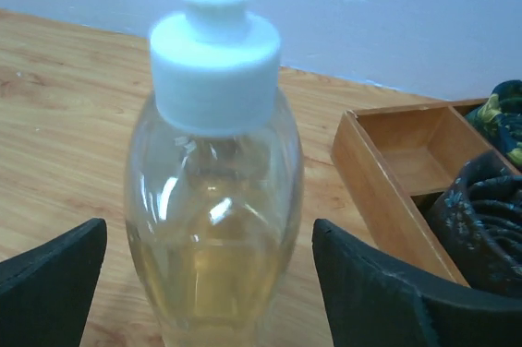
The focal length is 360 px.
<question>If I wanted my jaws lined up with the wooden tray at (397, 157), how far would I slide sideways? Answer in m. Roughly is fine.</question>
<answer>0.16 m right</answer>
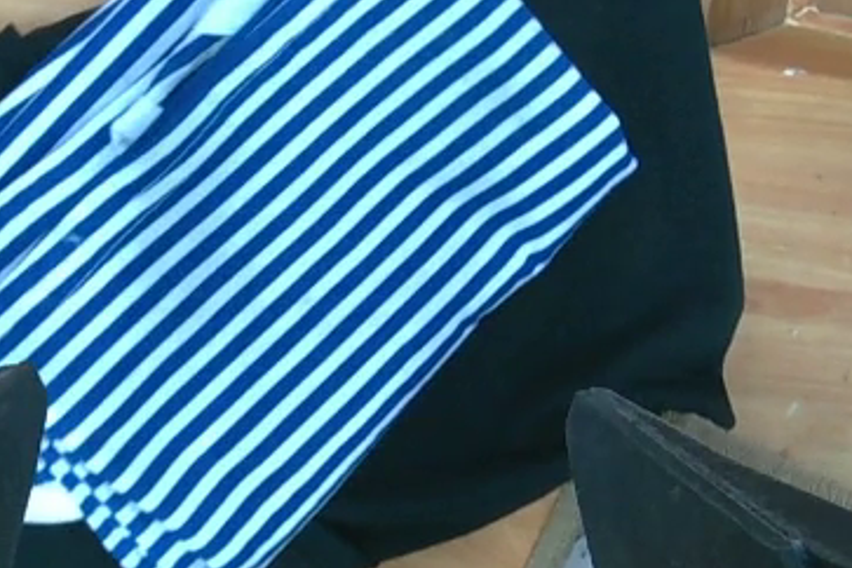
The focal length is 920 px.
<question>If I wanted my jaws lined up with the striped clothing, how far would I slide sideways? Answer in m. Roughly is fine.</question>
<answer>0.02 m left</answer>
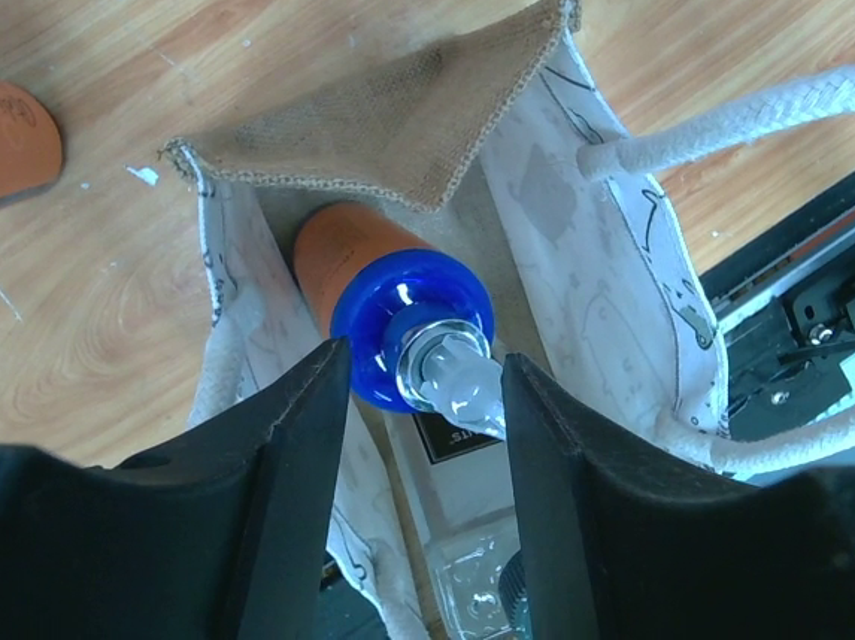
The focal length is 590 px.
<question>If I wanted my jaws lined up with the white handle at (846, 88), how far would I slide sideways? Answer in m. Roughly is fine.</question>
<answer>0.08 m right</answer>
